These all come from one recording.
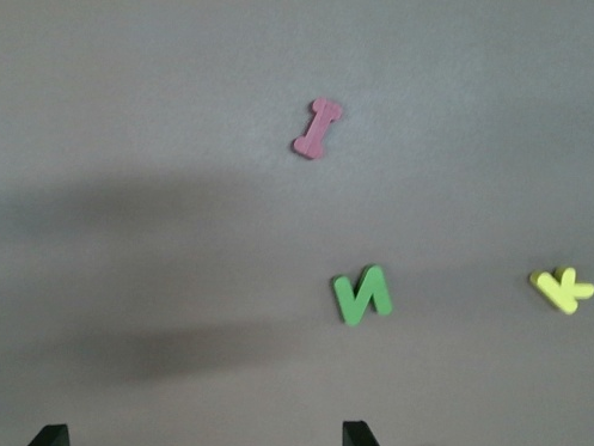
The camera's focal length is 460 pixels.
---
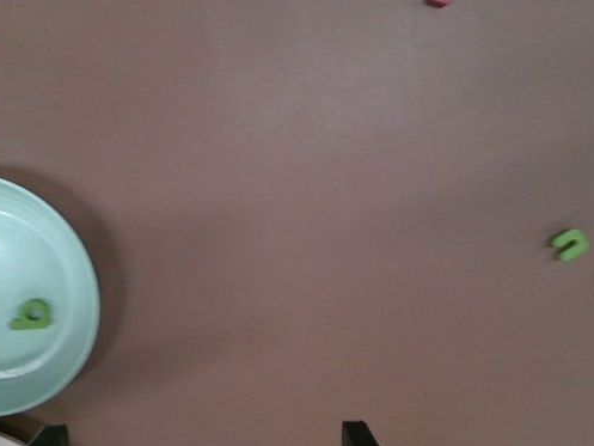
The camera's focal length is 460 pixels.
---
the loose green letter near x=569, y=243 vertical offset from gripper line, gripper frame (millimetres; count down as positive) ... -47
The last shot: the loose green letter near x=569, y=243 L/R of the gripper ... right
